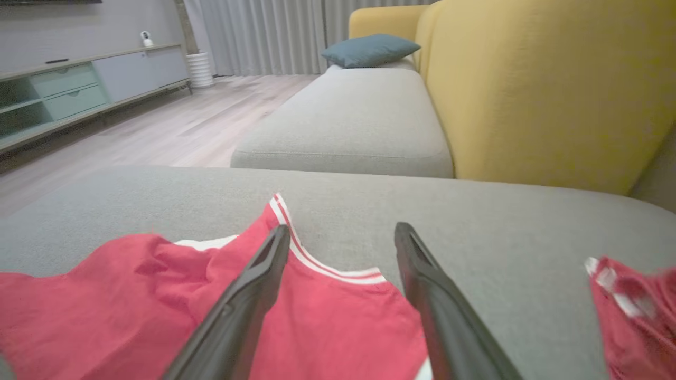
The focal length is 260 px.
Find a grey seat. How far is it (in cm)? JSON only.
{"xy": [355, 125], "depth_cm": 67.5}
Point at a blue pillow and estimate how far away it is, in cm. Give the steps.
Location: (372, 50)
Edge pixels: (327, 59), (414, 43)
Size in the image = sqrt((414 - 327)^2 + (59 - 43)^2) = 88 px
Actual size ≈ 54.1 cm
Distance from the camera = focal length * actual size / size in the image = 260 * 54.1 / 88 = 159.8 cm
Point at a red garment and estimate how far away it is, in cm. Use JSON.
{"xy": [99, 322], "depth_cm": 20.0}
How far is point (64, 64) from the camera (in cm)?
166.9
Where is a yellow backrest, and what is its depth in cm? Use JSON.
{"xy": [550, 82], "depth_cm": 39.8}
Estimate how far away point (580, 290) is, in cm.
23.3
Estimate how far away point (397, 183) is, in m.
0.405
